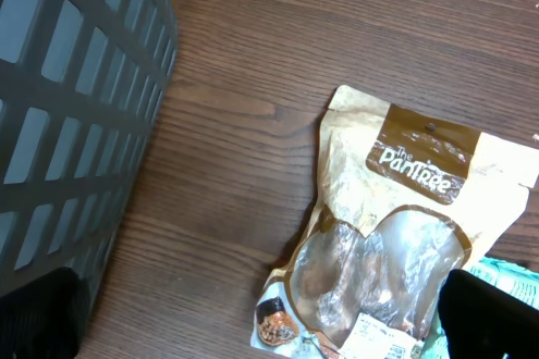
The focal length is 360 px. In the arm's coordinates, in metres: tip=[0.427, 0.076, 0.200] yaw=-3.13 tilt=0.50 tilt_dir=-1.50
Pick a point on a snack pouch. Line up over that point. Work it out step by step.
Snack pouch: pixel (525, 283)
Spot straight below the gripper: (257, 215)
Error right in the image ≈ 0.201 m
Error up in the image ≈ -0.045 m
Image right, in the arm's axes = (cos(yaw), sin(yaw)) = (cos(-3.13), sin(-3.13)) = (-1.000, -0.012)
Image up, in the arm's axes = (-sin(yaw), cos(yaw)) = (0.012, -1.000)
Move = error right × image right + error up × image up = 0.201 × (-1.000, -0.012) + (-0.045) × (0.012, -1.000) = (-0.202, 0.043) m
New position = tip + move = (0.427, 0.076) + (-0.202, 0.043) = (0.225, 0.119) m
Distance to move = √((-0.202)² + 0.043²) = 0.207 m
Already lined up (within 0.02 m)? 0.207 ≥ 0.02, so no
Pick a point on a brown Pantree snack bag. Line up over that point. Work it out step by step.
Brown Pantree snack bag: pixel (426, 181)
Spot straight below the gripper: (257, 215)
Error right in the image ≈ 0.125 m
Error up in the image ≈ 0.031 m
Image right, in the arm's axes = (cos(yaw), sin(yaw)) = (cos(-3.13), sin(-3.13)) = (-1.000, -0.012)
Image up, in the arm's axes = (-sin(yaw), cos(yaw)) = (0.012, -1.000)
Move = error right × image right + error up × image up = 0.125 × (-1.000, -0.012) + 0.031 × (0.012, -1.000) = (-0.125, -0.033) m
New position = tip + move = (0.427, 0.076) + (-0.125, -0.033) = (0.302, 0.043) m
Distance to move = √((-0.125)² + (-0.033)²) = 0.129 m
Already lined up (within 0.02 m)? 0.129 ≥ 0.02, so no
